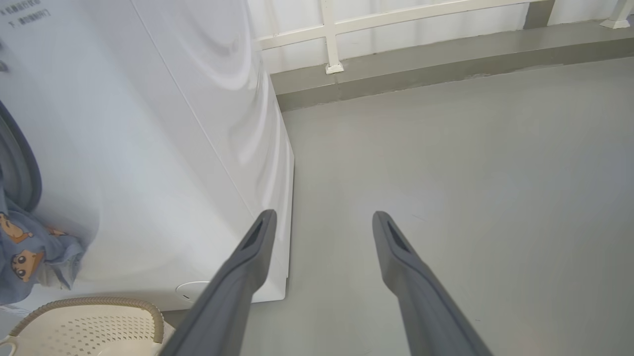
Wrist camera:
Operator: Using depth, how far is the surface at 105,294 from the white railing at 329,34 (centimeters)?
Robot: 93.4
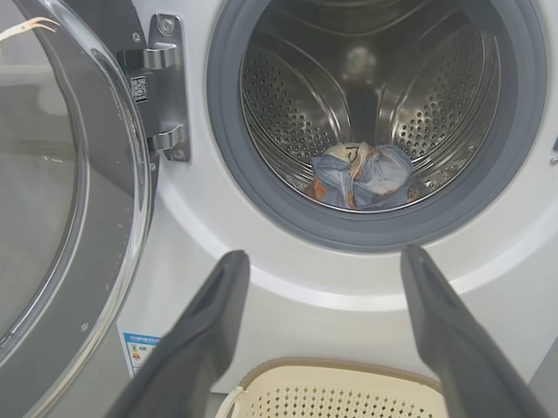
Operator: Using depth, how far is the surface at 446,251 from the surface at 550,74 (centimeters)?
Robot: 22.0
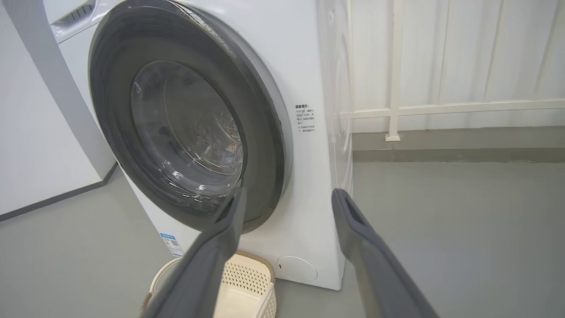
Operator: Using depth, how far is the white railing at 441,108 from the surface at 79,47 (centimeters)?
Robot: 130.9
